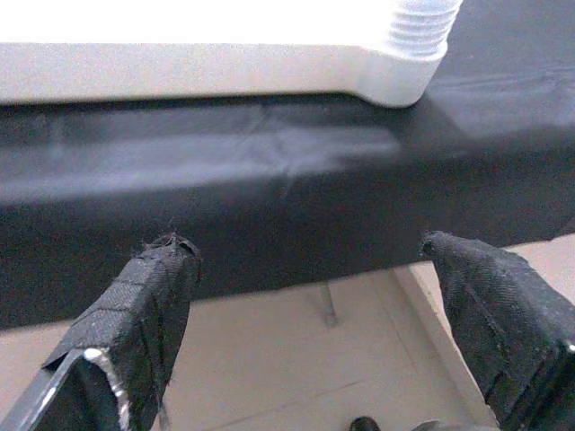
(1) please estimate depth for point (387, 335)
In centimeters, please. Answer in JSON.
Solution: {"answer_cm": 87.4}
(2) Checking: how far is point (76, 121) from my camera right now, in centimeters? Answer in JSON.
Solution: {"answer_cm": 19.3}
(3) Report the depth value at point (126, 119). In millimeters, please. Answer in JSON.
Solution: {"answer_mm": 197}
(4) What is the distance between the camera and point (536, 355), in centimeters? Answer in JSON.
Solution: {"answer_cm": 6.4}
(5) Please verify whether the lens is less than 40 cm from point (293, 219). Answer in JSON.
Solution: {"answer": true}
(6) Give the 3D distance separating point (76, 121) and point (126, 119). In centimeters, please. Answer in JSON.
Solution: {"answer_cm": 2.5}
